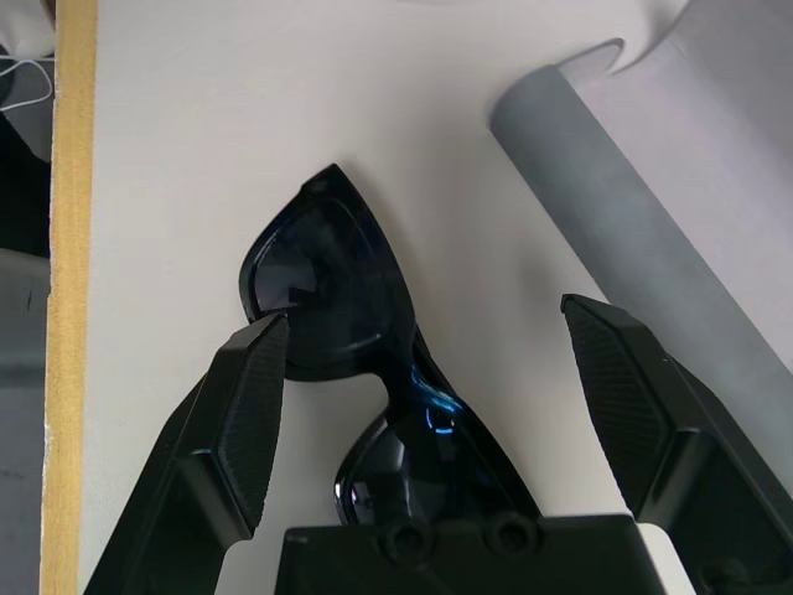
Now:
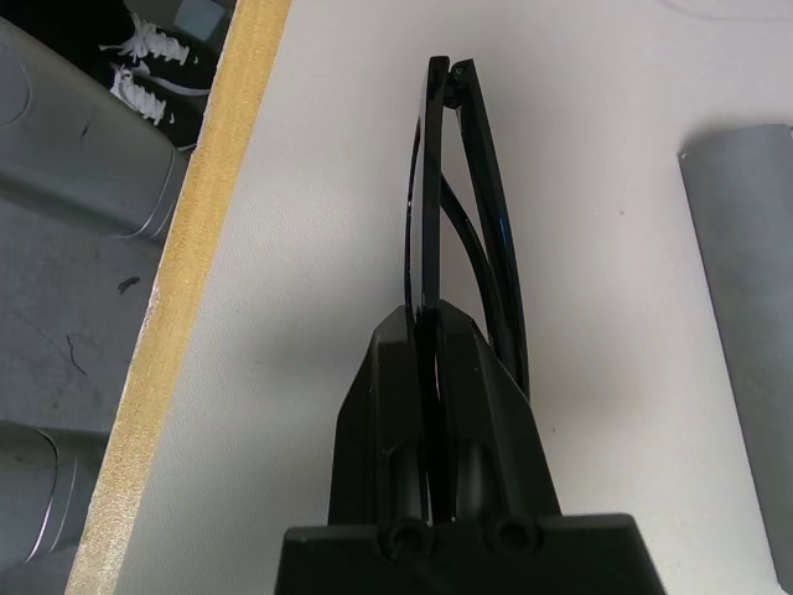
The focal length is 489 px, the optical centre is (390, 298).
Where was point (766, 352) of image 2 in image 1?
[627, 261]
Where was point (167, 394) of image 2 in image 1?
[82, 517]
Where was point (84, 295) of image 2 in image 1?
hidden
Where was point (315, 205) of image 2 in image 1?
[169, 298]
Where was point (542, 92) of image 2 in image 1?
[342, 120]
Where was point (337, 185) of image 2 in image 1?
[183, 273]
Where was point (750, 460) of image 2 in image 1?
hidden
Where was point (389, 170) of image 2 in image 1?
[226, 241]
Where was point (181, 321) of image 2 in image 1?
[77, 446]
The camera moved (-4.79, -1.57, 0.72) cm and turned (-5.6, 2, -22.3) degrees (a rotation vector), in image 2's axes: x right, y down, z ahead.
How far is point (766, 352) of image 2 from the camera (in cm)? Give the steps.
Match in image 1: (627, 261)
Lens distortion: small
Without the rotation = (627, 261) rotated by (5.6, -2, 22.3) degrees = (613, 303)
Disparity in x = 613 - 766 = -153 px
Pixels from centre = 613 - 390 = 223 px
Depth = (focal length * move right - pixels from centre * move ahead) / disparity = (489 * (-4.79) - 223 * 0.72) / (-153) = (-2342.31 - 160.56) / (-153) = -2502.87 / (-153) = 16.4 cm
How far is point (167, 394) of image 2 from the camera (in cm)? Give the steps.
Match in image 1: (82, 517)
Lens distortion: small
Without the rotation = (82, 517) rotated by (5.6, -2, 22.3) degrees = (15, 334)
Disparity in x = 15 - 167 = -152 px
Pixels from centre = 15 - 390 = -375 px
Depth = (focal length * move right - pixels from centre * move ahead) / disparity = (489 * (-4.79) - (-375) * 0.72) / (-152) = (-2342.31 - (-270)) / (-152) = -2072.31 / (-152) = 13.6 cm
